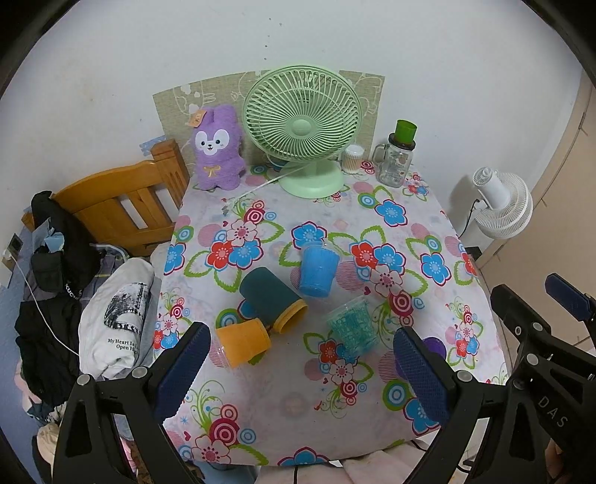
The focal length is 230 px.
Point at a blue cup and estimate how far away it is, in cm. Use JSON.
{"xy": [319, 257], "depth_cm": 37.9}
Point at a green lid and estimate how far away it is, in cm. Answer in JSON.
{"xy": [404, 128], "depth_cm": 44.2}
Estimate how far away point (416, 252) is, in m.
0.46
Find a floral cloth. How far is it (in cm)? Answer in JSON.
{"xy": [305, 402], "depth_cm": 31.0}
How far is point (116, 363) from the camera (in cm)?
39.5
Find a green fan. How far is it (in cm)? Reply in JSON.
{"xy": [301, 113], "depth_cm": 32.6}
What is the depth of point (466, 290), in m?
0.41
